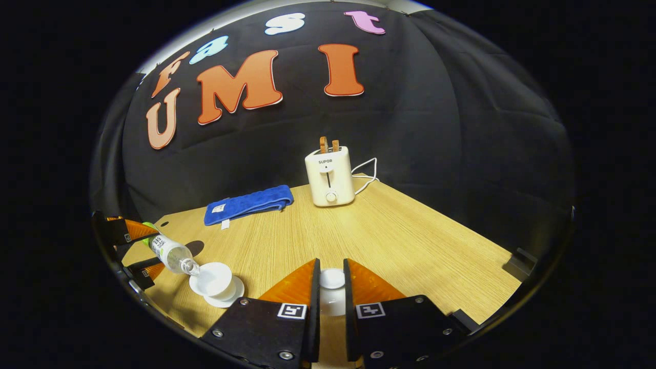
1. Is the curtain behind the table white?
No, the curtain behind the table is black.
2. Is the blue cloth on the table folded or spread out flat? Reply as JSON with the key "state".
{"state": "folded"}
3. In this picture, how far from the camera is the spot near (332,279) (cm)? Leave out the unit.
11.8
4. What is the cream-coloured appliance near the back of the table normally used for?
Toasting bread
